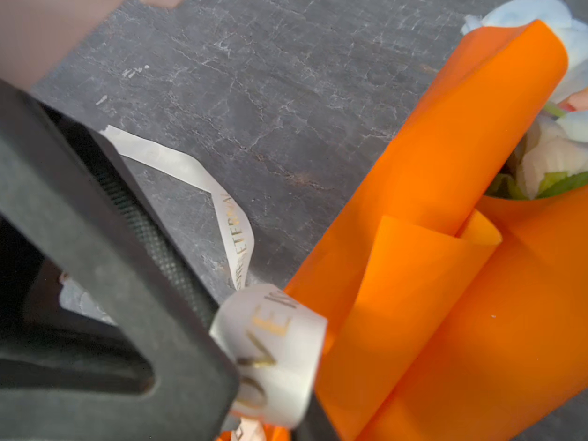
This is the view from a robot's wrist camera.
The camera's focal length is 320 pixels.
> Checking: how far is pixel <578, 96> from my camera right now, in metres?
0.238 metres
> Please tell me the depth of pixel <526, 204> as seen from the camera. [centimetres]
20.6 centimetres
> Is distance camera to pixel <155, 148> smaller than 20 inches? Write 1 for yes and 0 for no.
1
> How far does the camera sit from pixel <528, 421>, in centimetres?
15.6 centimetres
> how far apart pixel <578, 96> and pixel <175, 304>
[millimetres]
290 millimetres
